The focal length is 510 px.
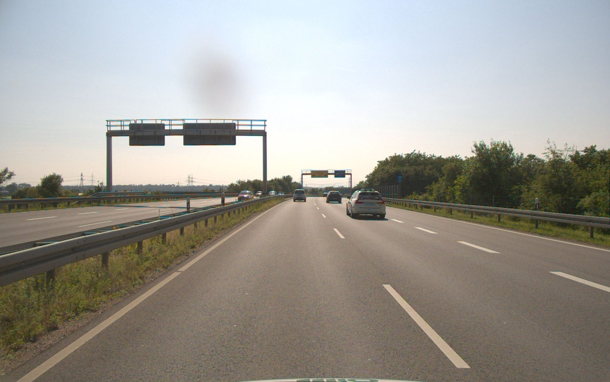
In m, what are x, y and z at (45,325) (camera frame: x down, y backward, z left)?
(1.40, -5.51, 2.84)

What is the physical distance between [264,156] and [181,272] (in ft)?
137

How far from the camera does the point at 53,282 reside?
22.3ft

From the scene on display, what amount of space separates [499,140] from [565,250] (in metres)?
19.7

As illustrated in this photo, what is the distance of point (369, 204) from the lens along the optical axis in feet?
88.1

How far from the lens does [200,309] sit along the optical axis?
6.60m

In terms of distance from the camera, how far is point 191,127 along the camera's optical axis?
51.6 meters

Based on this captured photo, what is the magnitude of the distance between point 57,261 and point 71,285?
119 centimetres

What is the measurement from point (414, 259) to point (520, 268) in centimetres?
227

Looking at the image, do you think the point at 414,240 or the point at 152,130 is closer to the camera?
the point at 414,240

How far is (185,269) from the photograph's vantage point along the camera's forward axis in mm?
9763

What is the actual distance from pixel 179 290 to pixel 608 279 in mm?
7642

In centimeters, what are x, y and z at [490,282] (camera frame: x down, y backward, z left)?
(156, -893, -315)

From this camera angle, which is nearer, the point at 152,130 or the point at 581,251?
the point at 581,251

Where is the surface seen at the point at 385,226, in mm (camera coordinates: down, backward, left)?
(1601, -22651, -3316)

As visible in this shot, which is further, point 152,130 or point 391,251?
point 152,130

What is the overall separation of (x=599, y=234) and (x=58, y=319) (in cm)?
1780

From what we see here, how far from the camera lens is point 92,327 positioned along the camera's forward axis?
568 centimetres

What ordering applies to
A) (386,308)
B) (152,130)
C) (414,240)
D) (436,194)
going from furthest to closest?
(152,130) > (436,194) > (414,240) > (386,308)

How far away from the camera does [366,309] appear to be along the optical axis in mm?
6698

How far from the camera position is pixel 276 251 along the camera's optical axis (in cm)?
1274

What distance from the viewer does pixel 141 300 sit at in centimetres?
705

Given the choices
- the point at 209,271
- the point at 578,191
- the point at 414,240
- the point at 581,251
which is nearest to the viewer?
the point at 209,271
